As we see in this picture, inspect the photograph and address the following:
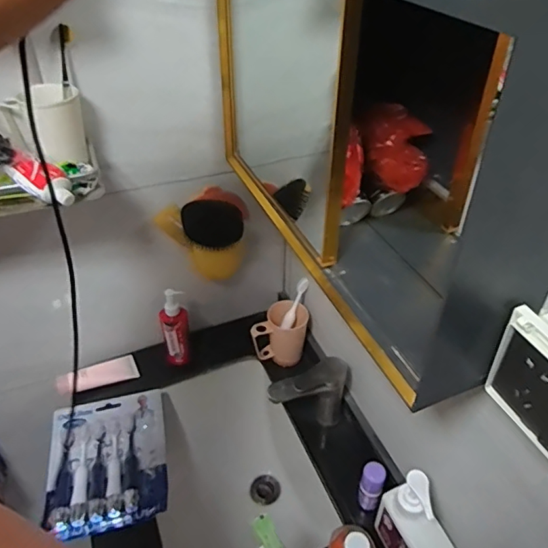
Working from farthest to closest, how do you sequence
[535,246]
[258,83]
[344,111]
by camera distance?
[258,83]
[344,111]
[535,246]

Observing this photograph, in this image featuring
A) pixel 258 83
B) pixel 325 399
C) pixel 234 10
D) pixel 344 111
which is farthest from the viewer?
pixel 325 399

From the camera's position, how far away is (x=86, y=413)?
0.946 meters

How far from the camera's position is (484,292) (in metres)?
0.401

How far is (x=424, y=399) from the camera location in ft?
1.565

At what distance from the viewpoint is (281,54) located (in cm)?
79.2

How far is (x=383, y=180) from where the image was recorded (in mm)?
652

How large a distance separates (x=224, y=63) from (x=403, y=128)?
31.2 centimetres

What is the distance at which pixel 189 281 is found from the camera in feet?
3.168

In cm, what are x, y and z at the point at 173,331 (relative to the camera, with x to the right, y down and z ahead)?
(-19.1, 10.8, 96.1)

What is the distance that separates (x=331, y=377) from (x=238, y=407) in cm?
32.8

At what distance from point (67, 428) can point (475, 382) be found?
74.3 cm

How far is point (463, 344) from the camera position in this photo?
0.439 m

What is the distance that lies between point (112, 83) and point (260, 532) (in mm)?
648

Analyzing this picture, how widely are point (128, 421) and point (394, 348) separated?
0.599 m

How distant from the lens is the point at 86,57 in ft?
2.243

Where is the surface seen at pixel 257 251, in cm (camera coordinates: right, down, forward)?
(-3.5, -4.9, 107.1)

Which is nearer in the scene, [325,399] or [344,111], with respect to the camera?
[344,111]

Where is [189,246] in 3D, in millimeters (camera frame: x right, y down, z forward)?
(-156, -51, 916)

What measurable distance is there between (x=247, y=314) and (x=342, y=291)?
1.836 ft

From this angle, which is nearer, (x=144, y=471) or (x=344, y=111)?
(x=344, y=111)

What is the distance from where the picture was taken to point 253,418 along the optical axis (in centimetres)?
109.6

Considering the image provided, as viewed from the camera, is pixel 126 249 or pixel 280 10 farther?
pixel 126 249
